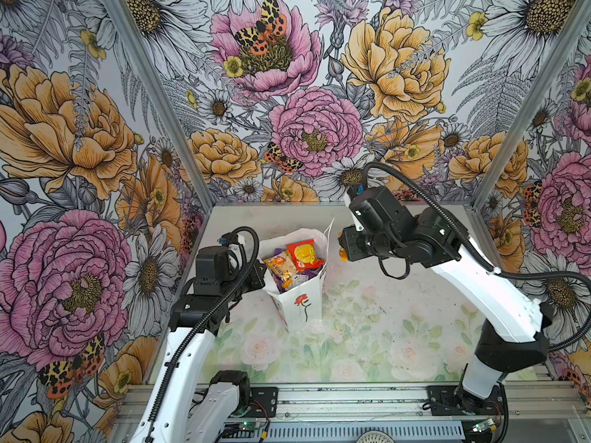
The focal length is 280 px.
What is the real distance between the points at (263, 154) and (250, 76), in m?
0.280
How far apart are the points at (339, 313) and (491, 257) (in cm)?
64.1
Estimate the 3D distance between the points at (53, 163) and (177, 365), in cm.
48.3
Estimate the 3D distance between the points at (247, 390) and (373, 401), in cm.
34.3
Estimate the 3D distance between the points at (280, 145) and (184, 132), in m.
0.336
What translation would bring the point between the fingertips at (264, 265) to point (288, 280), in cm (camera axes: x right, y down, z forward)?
6.3, 4.1, 1.4
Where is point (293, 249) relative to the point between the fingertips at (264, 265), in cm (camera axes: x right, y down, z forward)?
7.3, -4.2, 3.5
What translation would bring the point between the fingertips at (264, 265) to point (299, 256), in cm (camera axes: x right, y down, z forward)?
9.1, -2.2, 3.3
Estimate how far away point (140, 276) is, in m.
0.815
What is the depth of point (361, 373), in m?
0.804
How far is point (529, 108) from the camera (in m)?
0.928
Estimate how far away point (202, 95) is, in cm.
89.9
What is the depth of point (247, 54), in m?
0.818
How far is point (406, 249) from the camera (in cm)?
40.9
